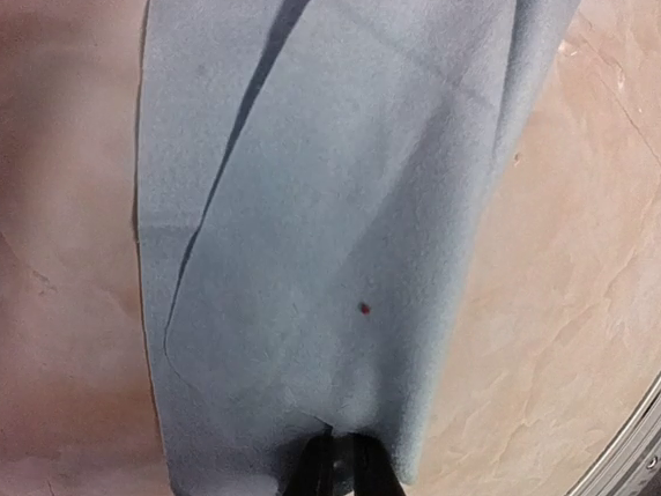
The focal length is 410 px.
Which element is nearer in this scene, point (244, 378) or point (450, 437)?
point (244, 378)

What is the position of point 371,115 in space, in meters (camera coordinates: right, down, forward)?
(0.007, -0.023, 0.069)

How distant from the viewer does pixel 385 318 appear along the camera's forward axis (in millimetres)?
84

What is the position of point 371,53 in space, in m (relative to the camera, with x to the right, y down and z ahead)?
(0.007, -0.034, 0.065)

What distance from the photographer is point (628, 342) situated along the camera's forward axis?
122mm

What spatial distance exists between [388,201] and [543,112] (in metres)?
0.043

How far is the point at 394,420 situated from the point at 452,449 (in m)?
0.030

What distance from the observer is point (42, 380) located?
6.9 cm

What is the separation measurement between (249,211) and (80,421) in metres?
0.063

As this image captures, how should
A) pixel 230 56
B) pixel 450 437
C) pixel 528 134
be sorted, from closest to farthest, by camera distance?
pixel 230 56
pixel 528 134
pixel 450 437

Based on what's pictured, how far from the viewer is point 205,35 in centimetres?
5.8

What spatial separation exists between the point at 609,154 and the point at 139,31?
0.111 metres

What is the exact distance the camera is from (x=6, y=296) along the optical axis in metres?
0.062

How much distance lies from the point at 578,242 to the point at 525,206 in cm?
2.5

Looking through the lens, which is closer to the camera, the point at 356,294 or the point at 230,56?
the point at 230,56

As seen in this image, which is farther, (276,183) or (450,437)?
(450,437)

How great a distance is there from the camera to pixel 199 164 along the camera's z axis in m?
0.065

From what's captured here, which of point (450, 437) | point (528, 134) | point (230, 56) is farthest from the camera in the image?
point (450, 437)

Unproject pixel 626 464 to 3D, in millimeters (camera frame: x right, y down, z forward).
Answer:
(169, 123, 167)

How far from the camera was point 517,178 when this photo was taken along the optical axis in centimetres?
8.3

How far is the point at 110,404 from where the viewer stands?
7.6 cm

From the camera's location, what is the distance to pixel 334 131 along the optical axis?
6.9 centimetres

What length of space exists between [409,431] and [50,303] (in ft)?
0.297
